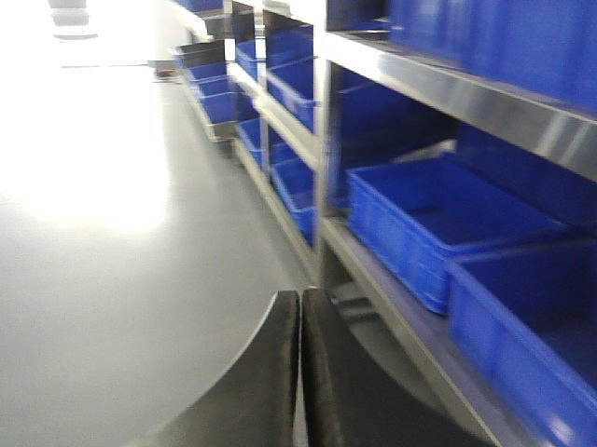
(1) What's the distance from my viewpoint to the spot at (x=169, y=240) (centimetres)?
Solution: Roughly 199.5 cm from the viewpoint.
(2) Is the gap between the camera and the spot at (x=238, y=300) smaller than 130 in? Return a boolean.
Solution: True
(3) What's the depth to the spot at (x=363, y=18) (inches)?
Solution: Its depth is about 48.0 in.
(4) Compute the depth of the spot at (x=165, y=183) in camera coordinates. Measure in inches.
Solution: 98.9 in or so.
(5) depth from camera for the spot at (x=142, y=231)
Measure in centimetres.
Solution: Roughly 206.5 cm.
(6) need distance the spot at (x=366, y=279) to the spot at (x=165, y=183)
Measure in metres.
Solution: ~1.678 m
